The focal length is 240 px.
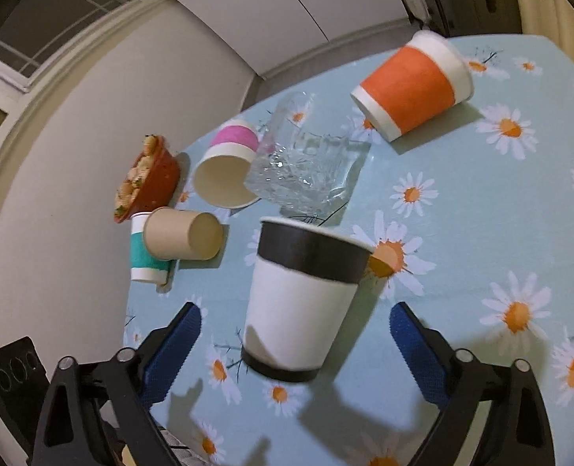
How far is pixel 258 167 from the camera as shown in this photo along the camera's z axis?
0.181 m

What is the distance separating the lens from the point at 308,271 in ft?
0.387

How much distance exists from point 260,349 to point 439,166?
0.588ft

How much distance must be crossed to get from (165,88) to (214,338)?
101.8cm

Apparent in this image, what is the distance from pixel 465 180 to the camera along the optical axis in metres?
0.138

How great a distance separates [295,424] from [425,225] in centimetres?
17.8

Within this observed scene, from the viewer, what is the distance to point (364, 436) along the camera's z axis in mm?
113

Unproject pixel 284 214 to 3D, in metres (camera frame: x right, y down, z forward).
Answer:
(-0.002, -0.017, 0.228)

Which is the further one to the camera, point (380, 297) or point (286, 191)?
point (286, 191)

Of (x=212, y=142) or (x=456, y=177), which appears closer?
(x=456, y=177)

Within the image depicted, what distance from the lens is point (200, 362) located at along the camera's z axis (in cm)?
22.1

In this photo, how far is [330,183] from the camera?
18.7 cm

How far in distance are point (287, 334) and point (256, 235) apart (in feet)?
0.434

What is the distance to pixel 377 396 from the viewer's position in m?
0.123

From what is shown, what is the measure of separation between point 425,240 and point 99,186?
804 millimetres

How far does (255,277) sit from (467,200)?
0.153 m

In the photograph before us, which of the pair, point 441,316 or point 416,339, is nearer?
point 416,339

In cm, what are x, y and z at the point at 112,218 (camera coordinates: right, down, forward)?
(-53.5, -4.7, 59.9)

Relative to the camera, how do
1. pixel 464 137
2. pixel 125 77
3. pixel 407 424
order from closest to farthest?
pixel 407 424
pixel 464 137
pixel 125 77

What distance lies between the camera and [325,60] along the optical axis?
3.552 feet

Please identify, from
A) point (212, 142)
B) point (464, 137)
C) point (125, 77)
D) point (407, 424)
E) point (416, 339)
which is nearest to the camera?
point (416, 339)

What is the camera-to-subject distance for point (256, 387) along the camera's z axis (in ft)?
0.576

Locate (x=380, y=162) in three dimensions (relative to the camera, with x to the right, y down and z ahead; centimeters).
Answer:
(7.8, -5.9, 18.6)
